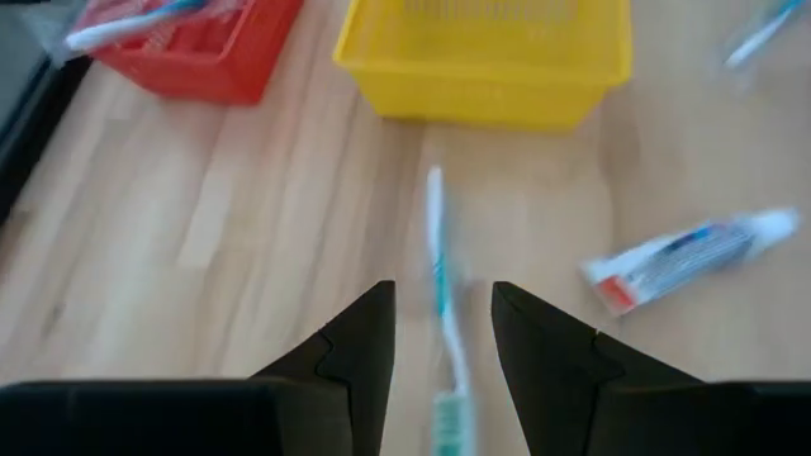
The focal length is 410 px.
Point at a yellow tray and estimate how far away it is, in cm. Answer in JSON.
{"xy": [513, 48], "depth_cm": 28.0}
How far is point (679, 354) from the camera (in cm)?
20.0
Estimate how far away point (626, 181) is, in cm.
23.8
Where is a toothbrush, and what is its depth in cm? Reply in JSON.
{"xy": [454, 413], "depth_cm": 19.3}
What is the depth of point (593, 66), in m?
0.243
